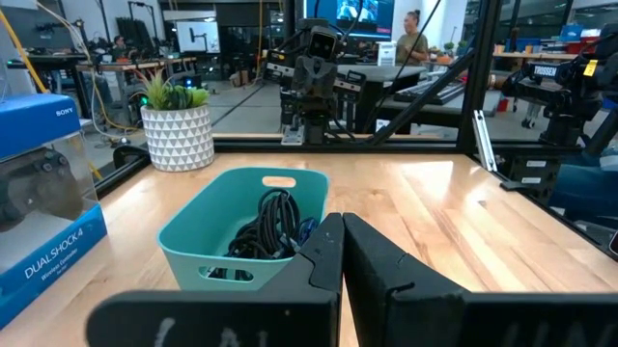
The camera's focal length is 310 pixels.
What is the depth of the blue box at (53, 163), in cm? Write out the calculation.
Physical size ≈ 20.7 cm
Endpoints: (53, 94), (53, 282)
Apparent size = 282 - 94 = 188 px
Depth = focal length * physical size / apparent size = 310 * 20.7 / 188 = 34.1 cm
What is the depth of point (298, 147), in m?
0.769
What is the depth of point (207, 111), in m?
0.664
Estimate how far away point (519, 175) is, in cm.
78.4
